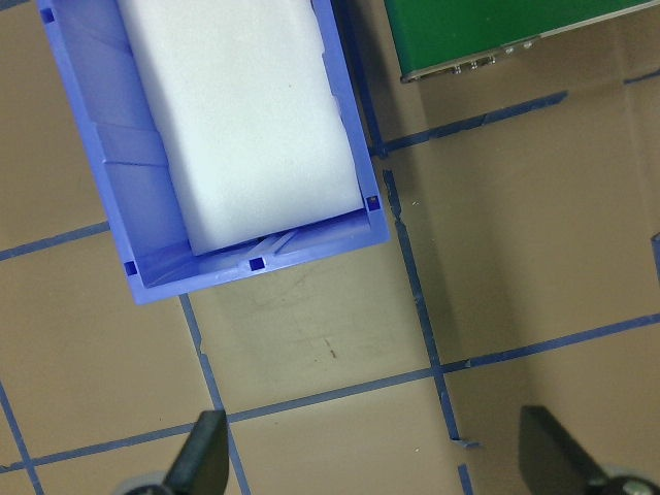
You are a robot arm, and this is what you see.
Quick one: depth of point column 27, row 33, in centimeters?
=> 47.5 centimeters
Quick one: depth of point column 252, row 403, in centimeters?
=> 51.9 centimeters
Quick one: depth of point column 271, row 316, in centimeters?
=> 50.2 centimeters
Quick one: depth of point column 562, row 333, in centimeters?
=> 48.2 centimeters
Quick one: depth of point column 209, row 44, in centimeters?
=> 43.1 centimeters
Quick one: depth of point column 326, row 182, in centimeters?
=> 44.1 centimeters
